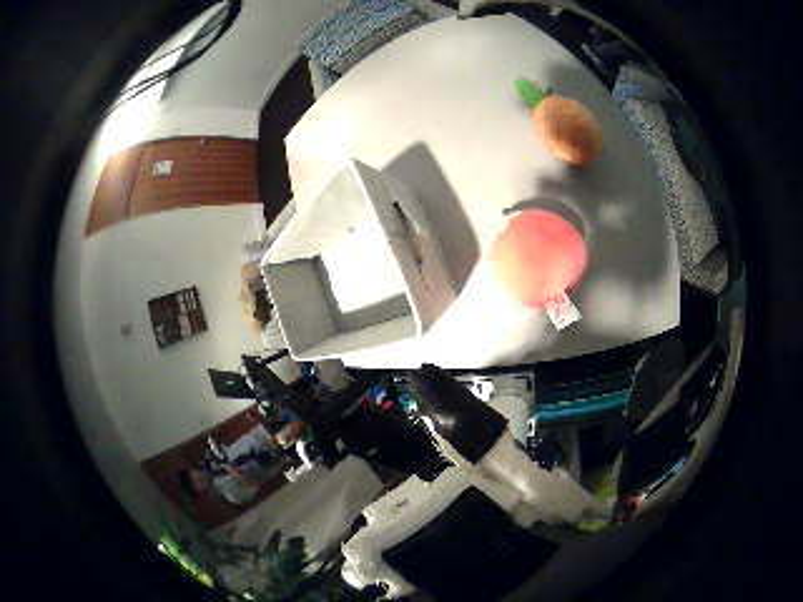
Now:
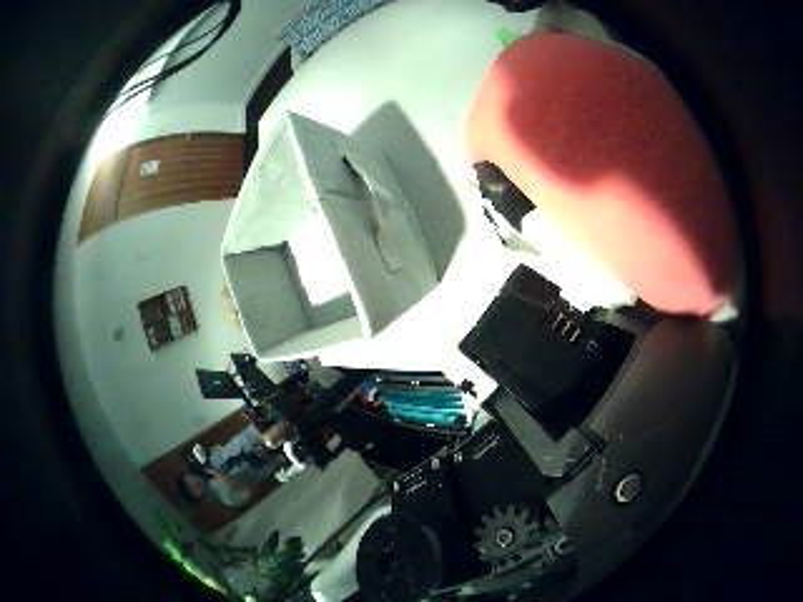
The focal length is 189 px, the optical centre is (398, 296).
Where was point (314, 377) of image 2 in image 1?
[323, 380]
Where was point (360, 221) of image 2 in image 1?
[410, 255]
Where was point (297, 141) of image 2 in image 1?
[364, 188]
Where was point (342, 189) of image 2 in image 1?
[397, 230]
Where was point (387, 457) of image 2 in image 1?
[390, 462]
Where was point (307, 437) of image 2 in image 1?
[320, 437]
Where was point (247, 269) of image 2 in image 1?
[285, 278]
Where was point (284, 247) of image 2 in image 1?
[317, 259]
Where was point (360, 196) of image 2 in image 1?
[407, 235]
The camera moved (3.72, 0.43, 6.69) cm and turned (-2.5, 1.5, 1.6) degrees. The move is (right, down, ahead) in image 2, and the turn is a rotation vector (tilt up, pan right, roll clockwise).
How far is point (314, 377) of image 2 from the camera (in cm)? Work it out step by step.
Match in image 1: (323, 380)
Lens distortion: too large to triangulate
Estimated depth: about 131.8 cm
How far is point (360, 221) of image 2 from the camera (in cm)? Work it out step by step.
Match in image 1: (410, 255)
Lens distortion: small
Without the rotation = (410, 255) rotated by (2.5, -1.5, -1.6) degrees = (404, 246)
Shift in x = 404 - 360 = 44 px
Pixels from centre = 404 - 398 = 6 px
Depth = (focal length * move right - pixels from centre * move ahead) / shift = (189 * 3.72 - 6 * 6.69) / 44 = (703.08 - 40.14) / 44 = 662.94 / 44 = 15.1 cm
